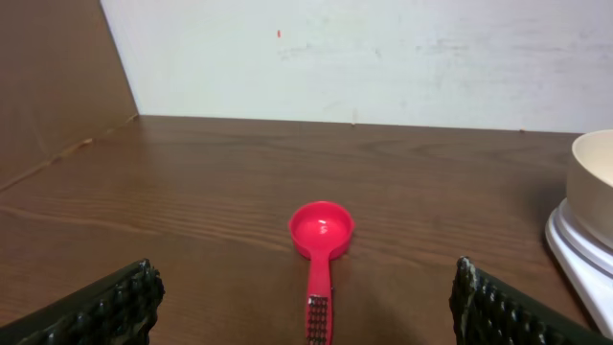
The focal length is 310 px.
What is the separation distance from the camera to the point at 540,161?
454mm

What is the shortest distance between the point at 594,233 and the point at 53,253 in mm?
522

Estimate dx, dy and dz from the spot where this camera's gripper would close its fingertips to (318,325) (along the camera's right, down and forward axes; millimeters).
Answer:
(8, 85, 147)

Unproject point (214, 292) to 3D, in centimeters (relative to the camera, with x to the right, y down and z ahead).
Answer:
(-8.8, 11.0, 28.4)

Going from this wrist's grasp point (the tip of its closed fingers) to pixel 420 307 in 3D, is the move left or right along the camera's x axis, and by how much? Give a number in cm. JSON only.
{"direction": "right", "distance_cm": 9.5}

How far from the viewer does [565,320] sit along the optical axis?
6.6cm

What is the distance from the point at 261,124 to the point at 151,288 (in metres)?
0.553

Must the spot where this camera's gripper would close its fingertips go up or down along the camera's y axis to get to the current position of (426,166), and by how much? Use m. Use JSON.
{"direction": "up", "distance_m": 0.044}

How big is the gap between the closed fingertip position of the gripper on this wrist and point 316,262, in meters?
0.197

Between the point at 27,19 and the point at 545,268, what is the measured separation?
0.754 meters

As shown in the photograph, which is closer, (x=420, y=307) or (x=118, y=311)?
(x=118, y=311)

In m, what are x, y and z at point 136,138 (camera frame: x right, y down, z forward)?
(-0.332, -0.066, 0.591)

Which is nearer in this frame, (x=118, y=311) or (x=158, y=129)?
(x=118, y=311)

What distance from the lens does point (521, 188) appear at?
0.402 metres

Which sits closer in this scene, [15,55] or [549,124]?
[15,55]

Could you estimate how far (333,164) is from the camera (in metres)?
0.474

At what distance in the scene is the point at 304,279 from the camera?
0.294m

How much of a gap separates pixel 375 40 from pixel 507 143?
0.902 feet

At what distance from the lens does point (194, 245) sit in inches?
13.28

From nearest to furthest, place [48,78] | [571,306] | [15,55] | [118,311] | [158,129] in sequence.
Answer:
[118,311] < [571,306] < [15,55] < [48,78] < [158,129]

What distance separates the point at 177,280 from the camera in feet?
0.980

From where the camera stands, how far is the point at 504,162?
1.499ft

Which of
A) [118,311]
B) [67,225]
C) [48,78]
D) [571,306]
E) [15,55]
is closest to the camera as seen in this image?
[118,311]

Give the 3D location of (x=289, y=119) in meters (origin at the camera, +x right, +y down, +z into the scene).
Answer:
(-0.041, -0.108, 0.627)

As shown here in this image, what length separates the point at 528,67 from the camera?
493mm

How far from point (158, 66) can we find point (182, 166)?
10.64 inches

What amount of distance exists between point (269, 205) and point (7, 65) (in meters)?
0.445
